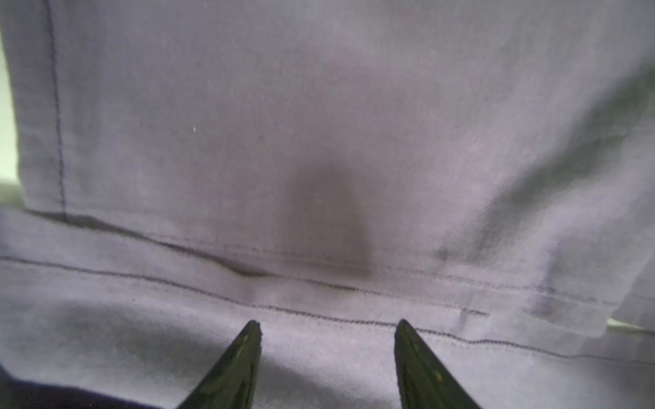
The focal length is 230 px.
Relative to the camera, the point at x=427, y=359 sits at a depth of seven centimetres.
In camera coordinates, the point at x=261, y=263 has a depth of eleven centimetres.
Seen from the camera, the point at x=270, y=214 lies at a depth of eleven centimetres.
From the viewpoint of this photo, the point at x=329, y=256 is eleven centimetres away.
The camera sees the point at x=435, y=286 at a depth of twelve centimetres.
